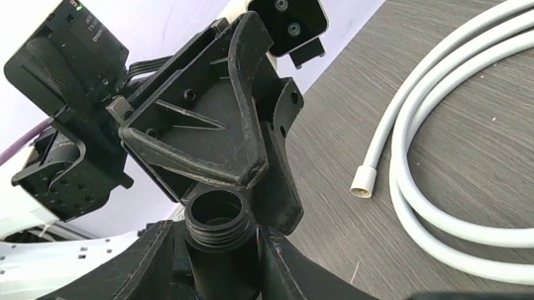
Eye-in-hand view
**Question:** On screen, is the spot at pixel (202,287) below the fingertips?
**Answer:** yes

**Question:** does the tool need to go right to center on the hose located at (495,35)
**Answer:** yes

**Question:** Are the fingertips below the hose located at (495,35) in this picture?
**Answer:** yes

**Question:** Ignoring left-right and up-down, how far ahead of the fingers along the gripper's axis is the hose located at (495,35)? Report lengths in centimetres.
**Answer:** 26.5

